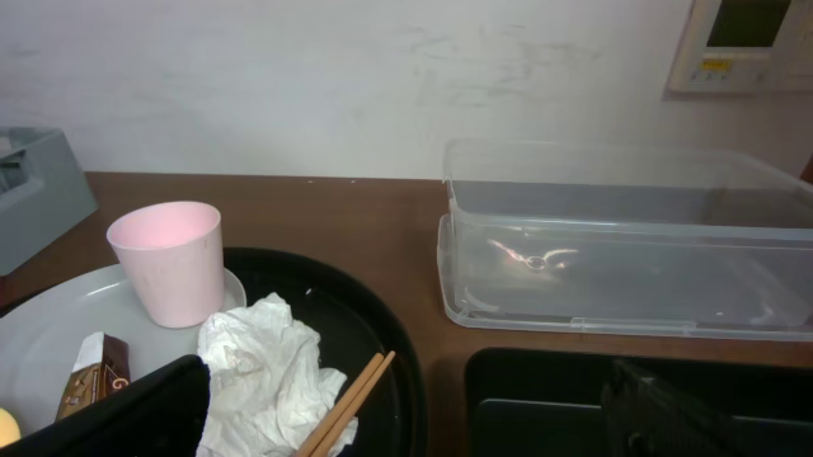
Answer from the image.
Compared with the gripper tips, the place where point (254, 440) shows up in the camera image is lower.
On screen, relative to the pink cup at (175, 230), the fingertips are lower.
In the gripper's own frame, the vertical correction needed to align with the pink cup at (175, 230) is 7.4 cm down.
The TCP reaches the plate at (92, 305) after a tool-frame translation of 27.0 cm left, 13.7 cm down and 21.9 cm forward.
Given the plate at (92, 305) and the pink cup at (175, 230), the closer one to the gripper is the pink cup.
